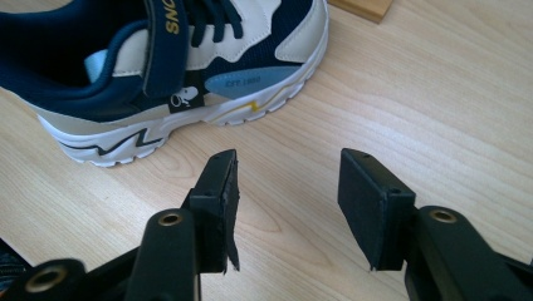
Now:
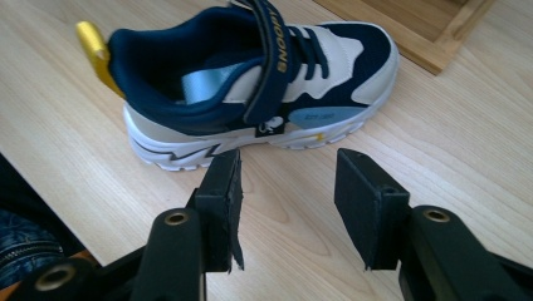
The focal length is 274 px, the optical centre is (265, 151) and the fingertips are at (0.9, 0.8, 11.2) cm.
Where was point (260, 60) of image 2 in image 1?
[144, 23]
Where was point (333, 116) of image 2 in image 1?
[260, 79]
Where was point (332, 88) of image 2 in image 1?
[249, 48]
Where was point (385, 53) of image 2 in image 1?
[307, 3]
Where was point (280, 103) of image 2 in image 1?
[186, 70]
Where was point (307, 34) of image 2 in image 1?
out of view
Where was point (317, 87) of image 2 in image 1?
[231, 49]
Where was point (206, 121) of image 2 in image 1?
[106, 101]
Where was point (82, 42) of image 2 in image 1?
out of view
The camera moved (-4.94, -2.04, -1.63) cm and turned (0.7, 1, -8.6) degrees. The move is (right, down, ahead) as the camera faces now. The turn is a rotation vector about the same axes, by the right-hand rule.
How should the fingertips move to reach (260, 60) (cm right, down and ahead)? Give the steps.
Same point in image 1: (144, 23)
Lens distortion: small
With the camera's turn undone = (144, 23) rotated by (-0.7, -1, 8.6) degrees = (159, 9)
Shift in x = 159 - 260 = -101 px
Pixels from centre = 159 - 265 = -106 px
Depth = (focal length * move right - pixels from centre * move ahead) / shift = (274 * (-4.94) - (-106) * (-1.63)) / (-101) = (-1353.56 - 172.78) / (-101) = -1526.34 / (-101) = 15.1 cm
Right of the camera = (x - centre x) * depth / focal length = (260 - 265) * 15.1 / 274 = -0.3 cm
Down from the camera = (y - centre y) * depth / focal length = (60 - 151) * 15.1 / 274 = -5.0 cm
From the fingertips = (right, down, depth) - fingertips = (-0.3, -5.0, 15.1) - (0.9, 0.8, 11.2) = (-1.2, -5.8, 3.9) cm
Between the fingers? no
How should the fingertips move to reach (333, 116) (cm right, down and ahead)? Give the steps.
Same point in image 1: (260, 79)
Lens distortion: small
With the camera's turn undone = (260, 79) rotated by (-0.7, -1, 8.6) degrees = (266, 82)
Shift in x = 266 - 333 = -67 px
Pixels from centre = 266 - 265 = 1 px
Depth = (focal length * move right - pixels from centre * move ahead) / shift = (274 * (-4.94) - 1 * (-1.63)) / (-67) = (-1353.56 - (-1.63)) / (-67) = -1351.93 / (-67) = 20.2 cm
Right of the camera = (x - centre x) * depth / focal length = (333 - 265) * 20.2 / 274 = 5.0 cm
Down from the camera = (y - centre y) * depth / focal length = (116 - 151) * 20.2 / 274 = -2.6 cm
From the fingertips = (right, down, depth) - fingertips = (5.0, -2.6, 20.2) - (0.9, 0.8, 11.2) = (4.1, -3.4, 9.0) cm
Between the fingers? no
